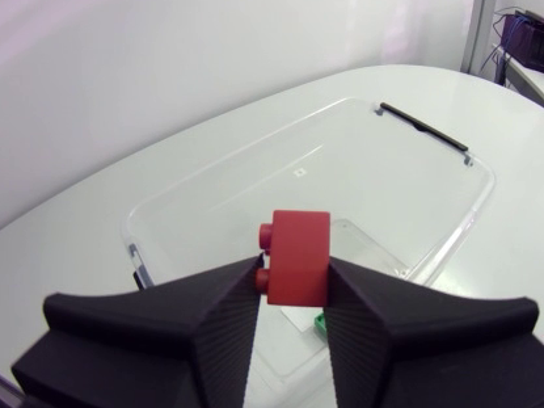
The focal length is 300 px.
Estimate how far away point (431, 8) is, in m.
0.890
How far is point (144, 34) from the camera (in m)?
0.457
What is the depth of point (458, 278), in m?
0.336
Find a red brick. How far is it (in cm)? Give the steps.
Pixel: (300, 251)
Opposite edges: (291, 306), (295, 211)
Span in the image = sqrt((295 - 291)^2 + (306 - 211)^2) = 95 px
True span ≈ 3.4 cm
Depth = focal length * true span / span in the image = 300 * 3.4 / 95 = 10.7 cm
